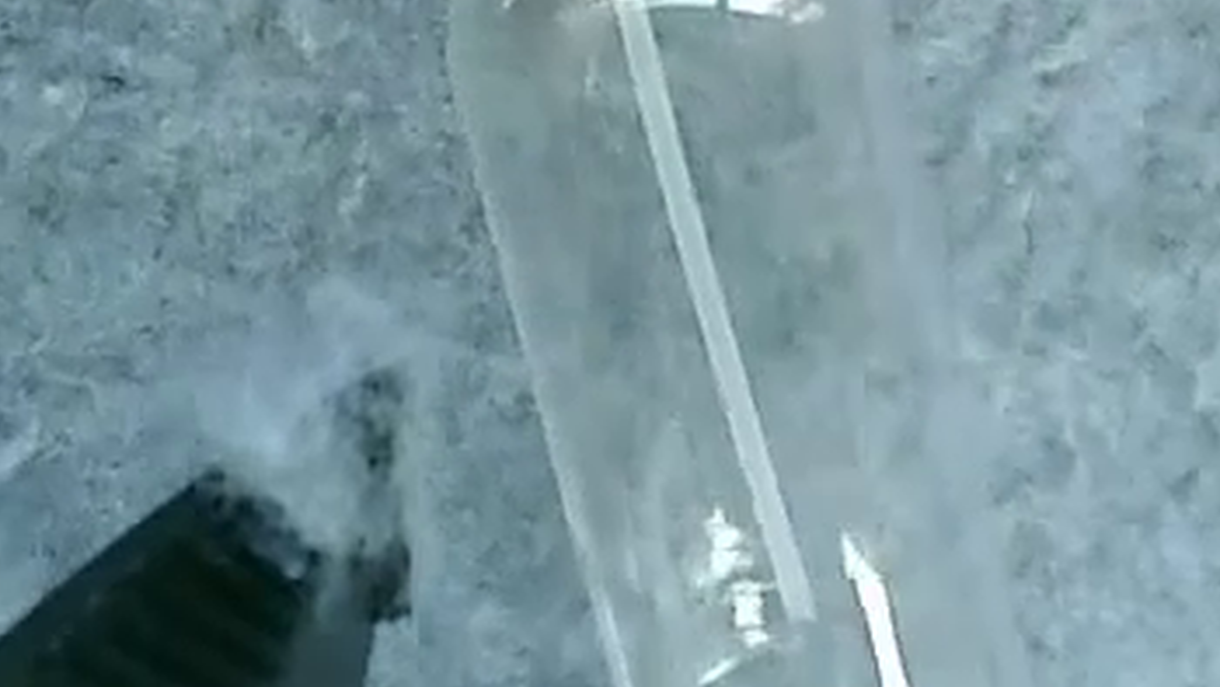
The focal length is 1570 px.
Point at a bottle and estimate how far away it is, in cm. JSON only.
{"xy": [688, 137], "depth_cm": 17.1}
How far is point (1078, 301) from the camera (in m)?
0.183
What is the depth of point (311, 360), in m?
0.172
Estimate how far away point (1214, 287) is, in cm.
18.5
